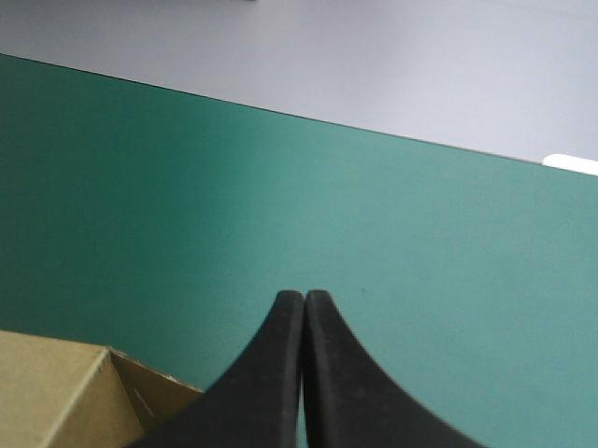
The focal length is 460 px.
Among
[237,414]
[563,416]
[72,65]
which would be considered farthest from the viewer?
[72,65]

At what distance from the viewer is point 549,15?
706 millimetres

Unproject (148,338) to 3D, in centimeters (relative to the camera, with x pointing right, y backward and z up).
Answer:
(-13.9, -43.2, -12.7)

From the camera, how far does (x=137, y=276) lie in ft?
1.522

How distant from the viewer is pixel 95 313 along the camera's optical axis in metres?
0.444

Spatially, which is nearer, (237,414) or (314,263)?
(237,414)

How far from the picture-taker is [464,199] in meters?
0.527

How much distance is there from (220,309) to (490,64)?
1.605 ft

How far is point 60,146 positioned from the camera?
551mm

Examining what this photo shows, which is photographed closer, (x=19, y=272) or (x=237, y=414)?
(x=237, y=414)

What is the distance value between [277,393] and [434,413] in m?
0.381

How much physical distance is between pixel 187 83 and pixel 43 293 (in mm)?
311

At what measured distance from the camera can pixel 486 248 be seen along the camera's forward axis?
492 mm

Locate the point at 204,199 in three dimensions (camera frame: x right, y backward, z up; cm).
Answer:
(-10.5, -51.5, 0.3)

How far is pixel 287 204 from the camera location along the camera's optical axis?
1.684ft

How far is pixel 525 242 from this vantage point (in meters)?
0.499

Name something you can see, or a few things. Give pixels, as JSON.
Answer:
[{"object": "board", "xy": [56, 393]}]

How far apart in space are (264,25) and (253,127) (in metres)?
0.198
